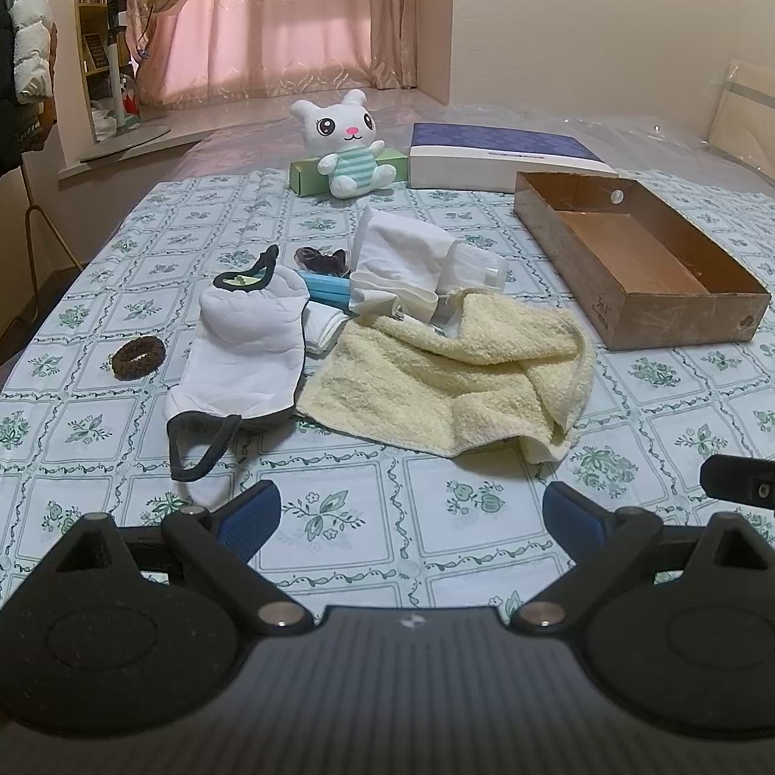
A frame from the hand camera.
Need to know the nearer one: the yellow towel or the white plush bunny.

the yellow towel

How long is the yellow towel physically?

around 7.9 inches

What depth would a depth sensor at the camera report for the green box seen at (306, 181)?

around 25.3 inches

